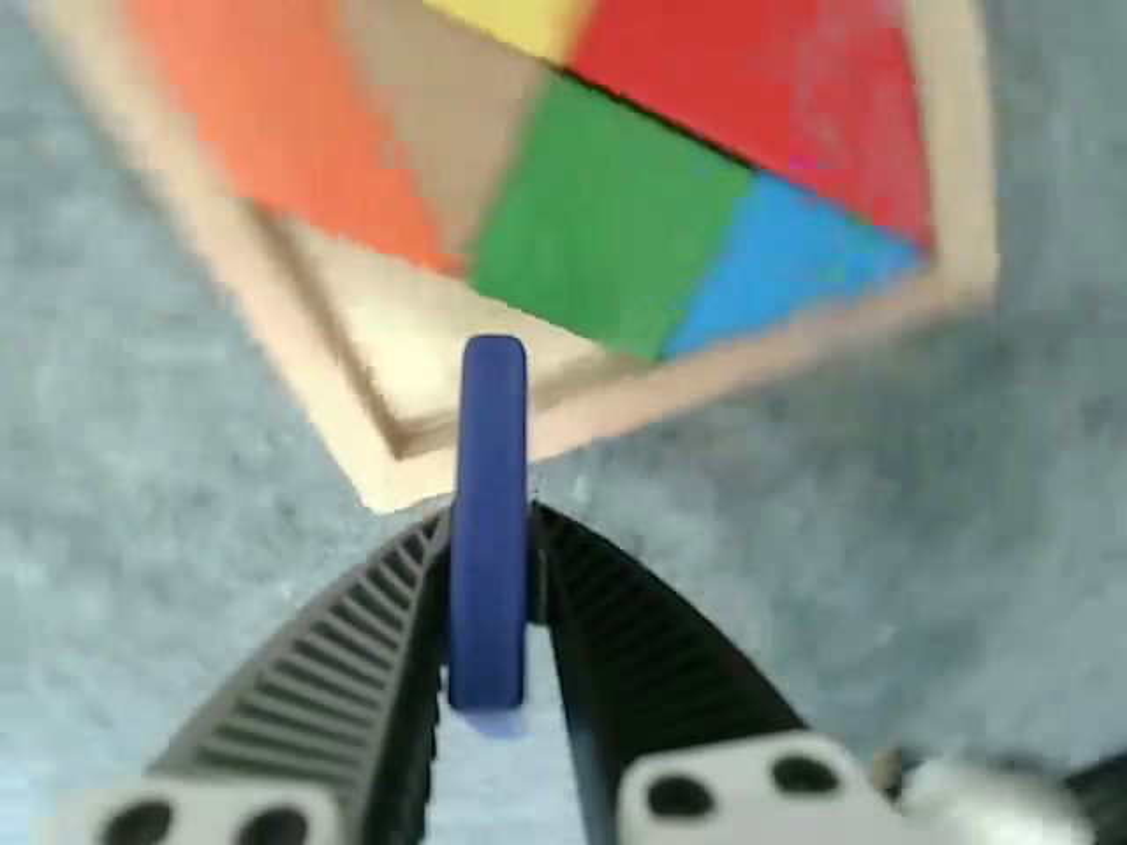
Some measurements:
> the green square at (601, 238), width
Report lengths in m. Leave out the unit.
0.037
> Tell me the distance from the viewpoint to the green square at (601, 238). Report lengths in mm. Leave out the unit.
132
